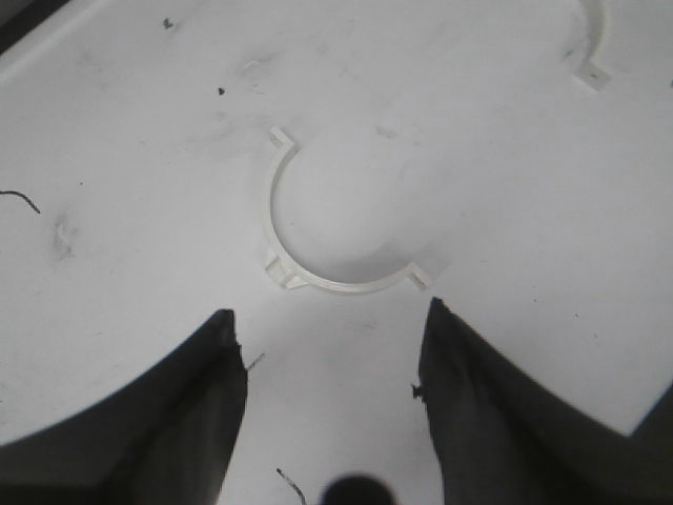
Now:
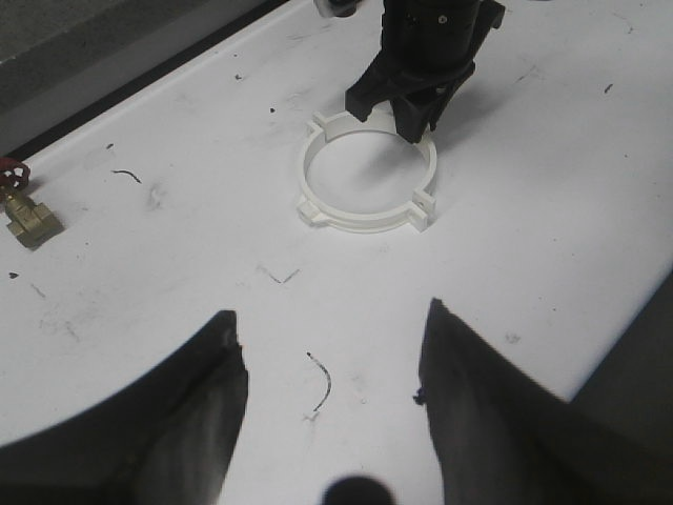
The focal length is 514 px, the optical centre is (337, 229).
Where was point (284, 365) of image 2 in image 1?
[252, 487]
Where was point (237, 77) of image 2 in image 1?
[166, 23]
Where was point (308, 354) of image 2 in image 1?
[278, 470]
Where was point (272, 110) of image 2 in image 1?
[221, 92]
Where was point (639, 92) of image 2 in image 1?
out of view
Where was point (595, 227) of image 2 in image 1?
[628, 300]
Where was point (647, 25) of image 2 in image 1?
out of view
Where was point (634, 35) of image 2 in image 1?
out of view
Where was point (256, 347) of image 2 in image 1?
hidden
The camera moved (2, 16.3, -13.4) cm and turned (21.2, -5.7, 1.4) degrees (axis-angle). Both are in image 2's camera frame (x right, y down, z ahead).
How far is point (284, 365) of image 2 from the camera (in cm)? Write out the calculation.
Same point in image 1: (252, 487)
Lens distortion: small
Without the rotation = (252, 487) rotated by (-21.2, 5.7, -1.4) degrees = (296, 793)
Shift in y = 793 - 365 = 428 px
Pixels from centre = 793 - 229 = 564 px
Depth = (focal length · move down - pixels from centre · move ahead) / shift = (514 · 16.3 - 564 · (-13.4)) / 428 = (8378.2 - (-7557.6)) / 428 = 15935.8 / 428 = 37.2 cm
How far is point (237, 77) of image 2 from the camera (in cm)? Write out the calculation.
Same point in image 1: (166, 23)
Lens distortion: small
Without the rotation = (166, 23) rotated by (-21.2, 5.7, -1.4) degrees = (229, 229)
Shift in y = 229 - 77 = 152 px
Pixels from centre = 229 - 229 = 0 px
Depth = (focal length · move down - pixels from centre · move ahead) / shift = (514 · 16.3 - 0 · (-13.4)) / 152 = (8378.2 - 0) / 152 = 8378.2 / 152 = 55.1 cm
